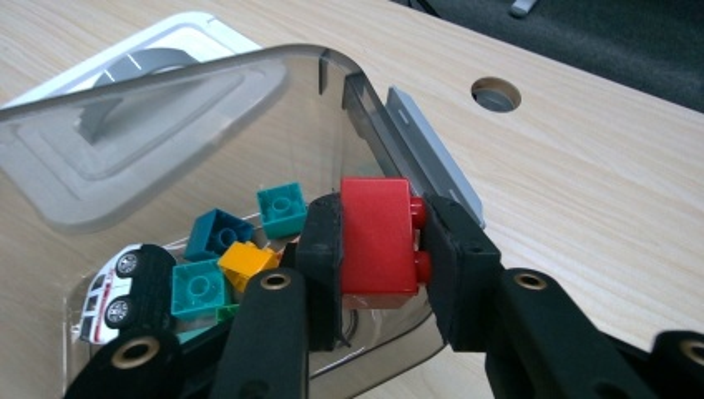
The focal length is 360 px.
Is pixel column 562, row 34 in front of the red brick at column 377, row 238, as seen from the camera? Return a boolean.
false
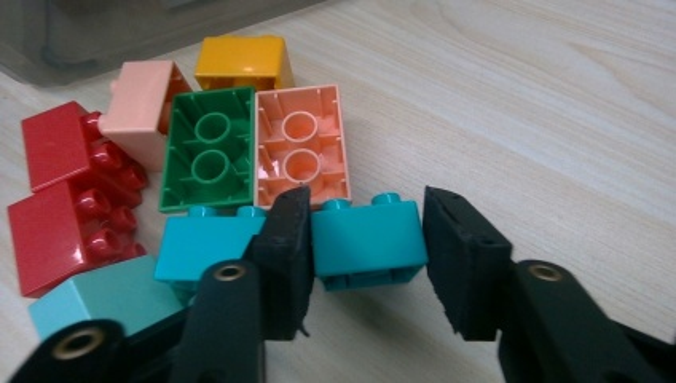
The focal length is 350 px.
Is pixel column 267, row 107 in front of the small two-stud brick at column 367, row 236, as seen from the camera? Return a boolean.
false
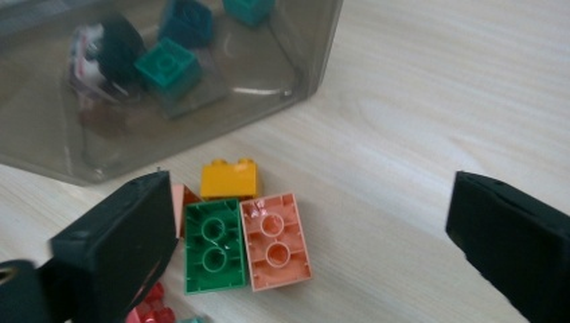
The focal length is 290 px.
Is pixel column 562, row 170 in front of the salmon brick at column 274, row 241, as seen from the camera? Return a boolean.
false
